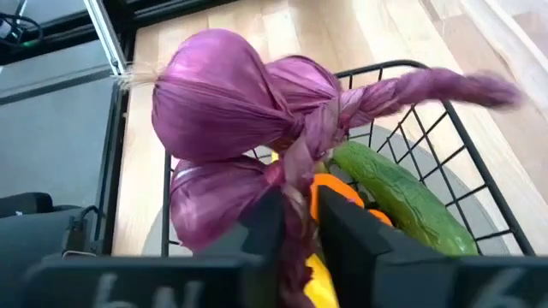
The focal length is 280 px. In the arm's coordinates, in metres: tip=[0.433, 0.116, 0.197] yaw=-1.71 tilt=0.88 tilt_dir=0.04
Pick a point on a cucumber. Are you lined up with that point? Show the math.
Cucumber: at (413, 208)
Where the gripper would land, going straight down: (300, 199)
Error right in the picture ≈ 0.072 m
Error up in the picture ≈ 0.027 m (measured in the arm's xy plane; from this camera angle, the point appears below the landing spot)
Picture right, in the arm's axes = (cos(yaw), sin(yaw)) = (cos(-1.71), sin(-1.71)) = (-0.139, -0.990)
Picture up, in the arm's axes = (-sin(yaw), cos(yaw)) = (0.990, -0.139)
Move = error right × picture right + error up × picture up = 0.072 × (-0.139, -0.990) + 0.027 × (0.990, -0.139) = (0.017, -0.075) m
Target = tip + move = (0.433, 0.116) + (0.017, -0.075) = (0.450, 0.041) m
Distance to move = √(0.017² + (-0.075)²) = 0.077 m
Lined up (within 0.02 m)? 0.077 ≥ 0.02, so no
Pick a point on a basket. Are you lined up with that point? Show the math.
Basket: at (378, 136)
Where the gripper would land, going straight down: (300, 199)
Error right in the picture ≈ 0.075 m
Error up in the picture ≈ 0.147 m
Picture right, in the arm's axes = (cos(yaw), sin(yaw)) = (cos(-1.71), sin(-1.71)) = (-0.139, -0.990)
Picture up, in the arm's axes = (-sin(yaw), cos(yaw)) = (0.990, -0.139)
Move = error right × picture right + error up × picture up = 0.075 × (-0.139, -0.990) + 0.147 × (0.990, -0.139) = (0.135, -0.095) m
Target = tip + move = (0.433, 0.116) + (0.135, -0.095) = (0.568, 0.021) m
Distance to move = √(0.135² + (-0.095)²) = 0.165 m
Lined up (within 0.02 m)? 0.165 ≥ 0.02, so no
